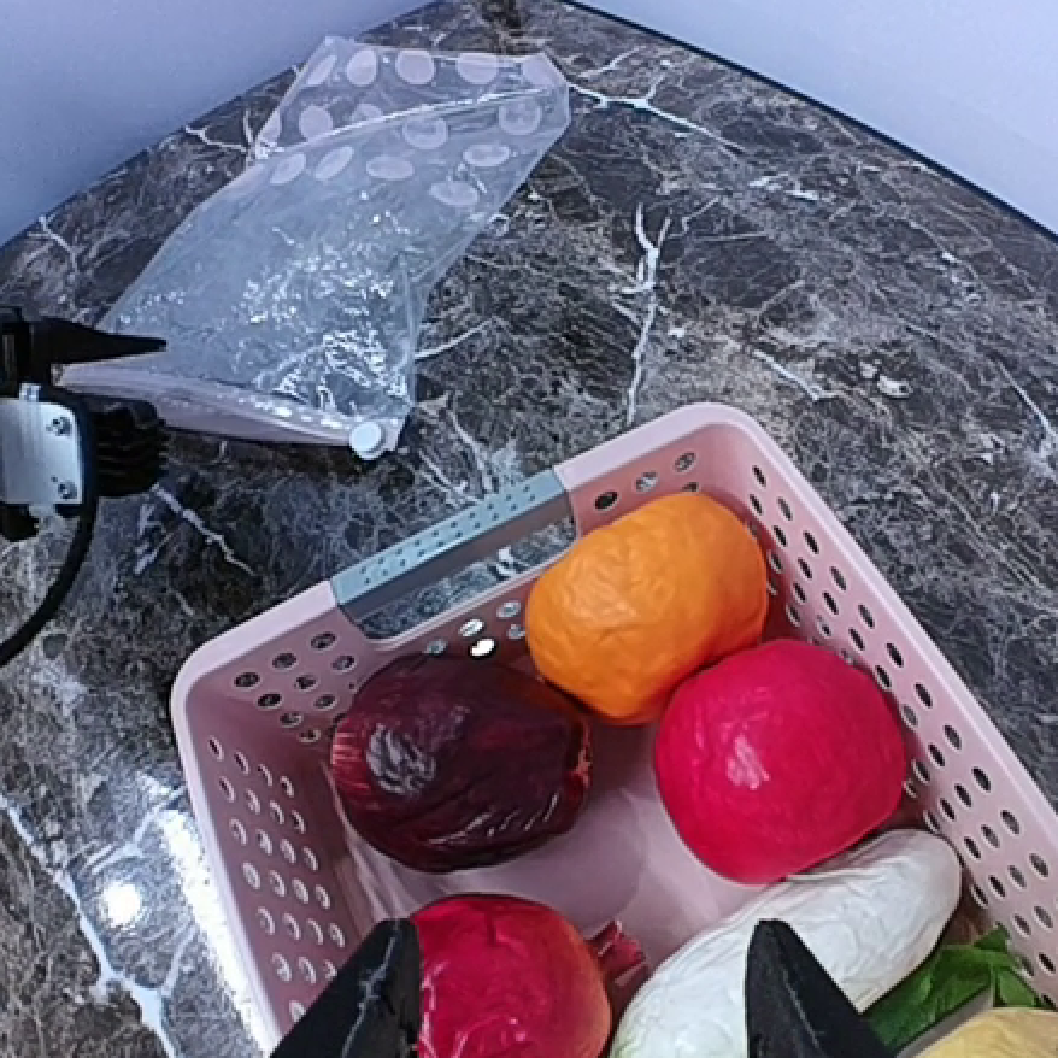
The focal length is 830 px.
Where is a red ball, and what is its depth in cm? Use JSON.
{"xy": [782, 755], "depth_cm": 21.2}
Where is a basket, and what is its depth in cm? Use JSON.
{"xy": [261, 695], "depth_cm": 26.1}
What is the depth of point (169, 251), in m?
0.519
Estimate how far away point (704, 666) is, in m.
0.254
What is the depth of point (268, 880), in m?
0.226
